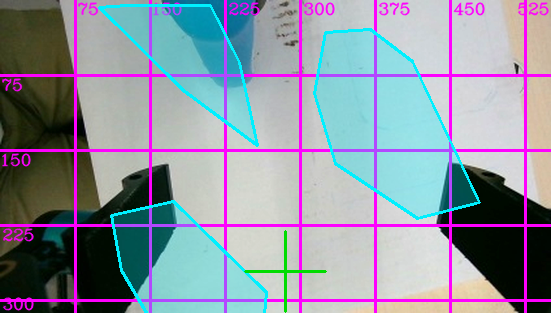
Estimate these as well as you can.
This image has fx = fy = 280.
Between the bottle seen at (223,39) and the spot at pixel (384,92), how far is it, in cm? Estimated: 23.1 cm.
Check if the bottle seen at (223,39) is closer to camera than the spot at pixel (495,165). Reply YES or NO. YES
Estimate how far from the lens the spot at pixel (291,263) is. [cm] It's about 31.2 cm away.
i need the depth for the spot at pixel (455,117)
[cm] I'd say 33.1 cm.
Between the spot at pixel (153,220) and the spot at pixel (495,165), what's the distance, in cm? It's about 38.8 cm.
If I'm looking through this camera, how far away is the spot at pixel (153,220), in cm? Around 8.6 cm.
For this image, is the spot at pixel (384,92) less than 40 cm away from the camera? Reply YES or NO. YES
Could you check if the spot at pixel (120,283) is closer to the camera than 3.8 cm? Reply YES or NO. NO
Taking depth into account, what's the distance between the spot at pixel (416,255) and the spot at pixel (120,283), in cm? About 33.3 cm apart.
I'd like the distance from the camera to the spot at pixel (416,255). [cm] 32.2 cm from the camera.
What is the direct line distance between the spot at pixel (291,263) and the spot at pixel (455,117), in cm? ~25.5 cm
